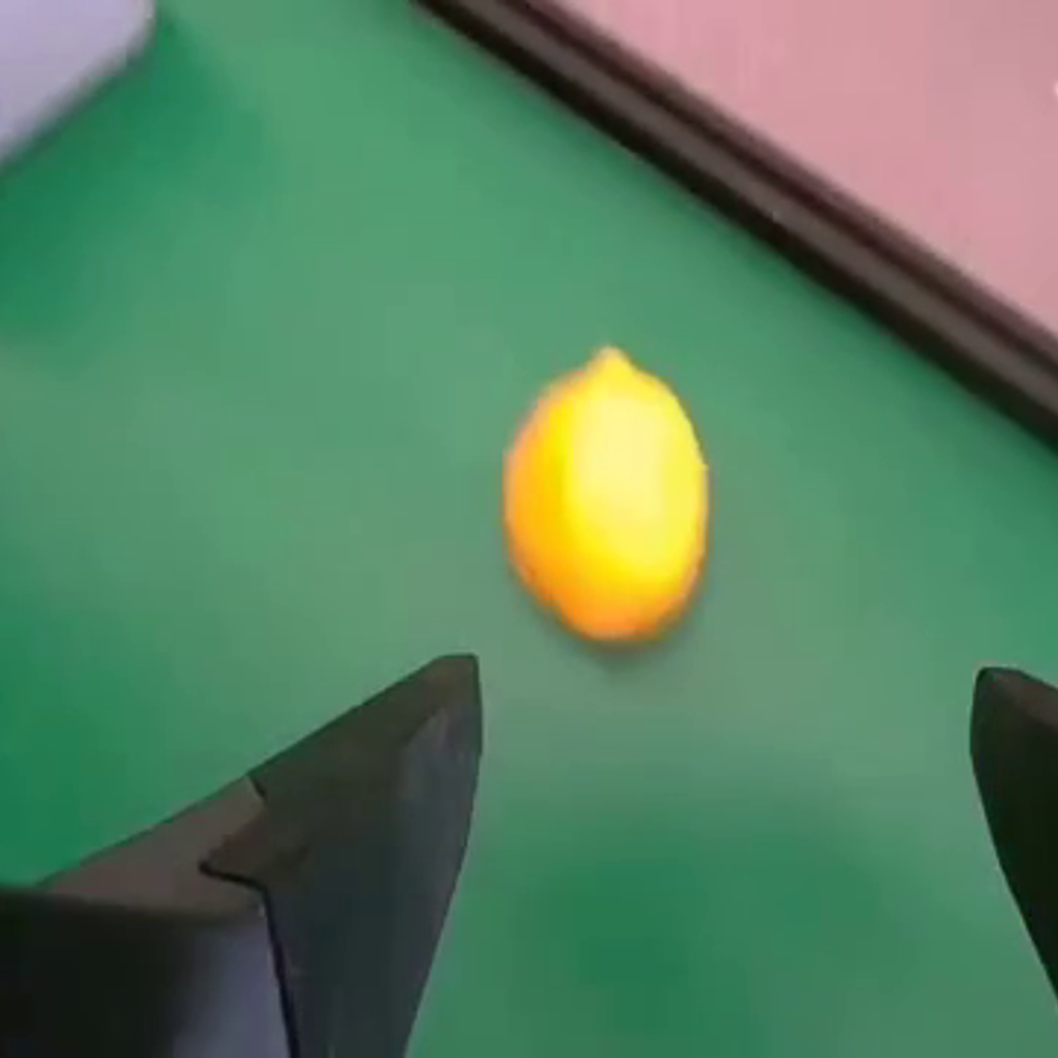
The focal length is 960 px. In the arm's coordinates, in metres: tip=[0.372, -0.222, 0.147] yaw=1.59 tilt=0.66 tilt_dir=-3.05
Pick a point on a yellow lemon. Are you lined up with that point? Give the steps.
Yellow lemon: at (606, 474)
Spot straight below the gripper: (722, 767)
Gap right in the picture ≈ -0.027 m
Gap up in the picture ≈ 0.064 m
Picture right, in the arm's axes = (cos(yaw), sin(yaw)) = (cos(1.59), sin(1.59)) = (-0.019, 1.000)
Picture up, in the arm's axes = (-sin(yaw), cos(yaw)) = (-1.000, -0.019)
Move = gap right × picture right + gap up × picture up = -0.027 × (-0.019, 1.000) + 0.064 × (-1.000, -0.019) = (-0.063, -0.028) m
Goal = tip + move = (0.372, -0.222) + (-0.063, -0.028) = (0.309, -0.250) m
Length of the move = √((-0.063)² + (-0.028)²) = 0.069 m
Lined up (within 0.02 m)? 0.069 ≥ 0.02, so no
